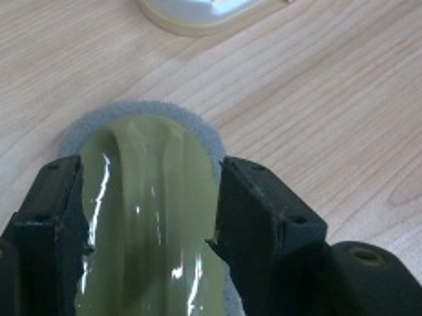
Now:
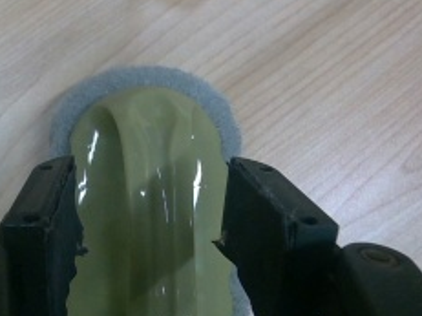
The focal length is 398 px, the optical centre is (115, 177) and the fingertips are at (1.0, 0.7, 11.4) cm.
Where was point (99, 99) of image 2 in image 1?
[103, 126]
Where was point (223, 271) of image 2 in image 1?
[216, 286]
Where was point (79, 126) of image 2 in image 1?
[83, 149]
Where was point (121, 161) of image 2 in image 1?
[120, 179]
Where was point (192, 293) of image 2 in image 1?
[184, 302]
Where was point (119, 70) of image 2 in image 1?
[121, 103]
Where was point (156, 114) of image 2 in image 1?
[153, 134]
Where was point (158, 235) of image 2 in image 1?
[151, 246]
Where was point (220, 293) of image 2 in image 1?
[213, 307]
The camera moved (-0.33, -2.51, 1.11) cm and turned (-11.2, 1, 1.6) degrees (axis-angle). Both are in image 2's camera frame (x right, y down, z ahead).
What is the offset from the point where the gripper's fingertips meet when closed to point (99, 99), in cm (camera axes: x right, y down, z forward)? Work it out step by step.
Match in image 1: (103, 126)
Lens distortion: small
Corrected for the turn = (103, 126) rotated by (11.2, -1, -1.6) degrees = (93, 44)
Parallax in y = 44 - 99 = -55 px
Pixels from centre = 44 - 177 = -133 px
Depth = (focal length * move down - pixels from centre * move ahead) / parallax = (398 * (-2.51) - (-133) * 1.11) / (-55) = (-998.98 - (-147.63)) / (-55) = -851.35 / (-55) = 15.5 cm
Right of the camera = (x - centre x) * depth / focal length = (99 - 115) * 15.5 / 398 = -0.6 cm
Down from the camera = (y - centre y) * depth / focal length = (99 - 177) * 15.5 / 398 = -3.0 cm
Offset = (right, down, depth) - fingertips = (-0.6, -3.0, 15.5) - (1.0, 0.7, 11.4) = (-1.6, -3.7, 4.1) cm
Is that point where the fingertips would close? no
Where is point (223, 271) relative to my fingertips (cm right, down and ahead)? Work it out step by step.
Match in image 1: (216, 286)
Lens distortion: small
Corrected for the turn = (216, 286) rotated by (11.2, -1, -1.6) degrees = (207, 203)
Parallax in y = 203 - 271 = -68 px
Pixels from centre = 203 - 177 = 26 px
Depth = (focal length * move down - pixels from centre * move ahead) / parallax = (398 * (-2.51) - 26 * 1.11) / (-68) = (-998.98 - 28.86) / (-68) = -1027.84 / (-68) = 15.1 cm
Right of the camera = (x - centre x) * depth / focal length = (223 - 115) * 15.1 / 398 = 4.1 cm
Down from the camera = (y - centre y) * depth / focal length = (271 - 177) * 15.1 / 398 = 3.6 cm
Offset = (right, down, depth) - fingertips = (4.1, 3.6, 15.1) - (1.0, 0.7, 11.4) = (3.1, 2.9, 3.7) cm
Is that point where the fingertips would close? no
